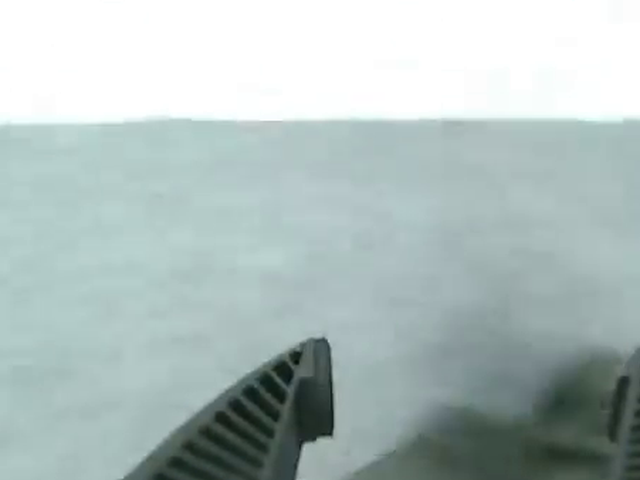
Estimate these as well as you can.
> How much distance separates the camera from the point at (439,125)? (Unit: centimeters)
about 44.4 cm
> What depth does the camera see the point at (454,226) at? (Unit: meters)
about 0.400 m
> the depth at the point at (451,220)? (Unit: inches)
about 15.9 in
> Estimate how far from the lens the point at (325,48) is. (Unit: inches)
about 16.3 in
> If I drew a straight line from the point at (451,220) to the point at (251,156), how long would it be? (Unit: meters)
about 0.140 m
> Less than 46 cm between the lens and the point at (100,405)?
yep
